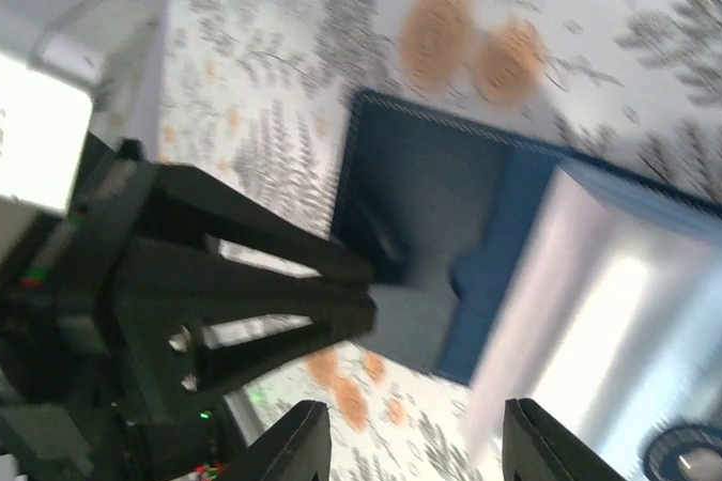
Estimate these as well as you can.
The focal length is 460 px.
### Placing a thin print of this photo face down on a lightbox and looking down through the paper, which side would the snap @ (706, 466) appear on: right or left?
left

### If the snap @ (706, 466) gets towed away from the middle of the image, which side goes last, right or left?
left

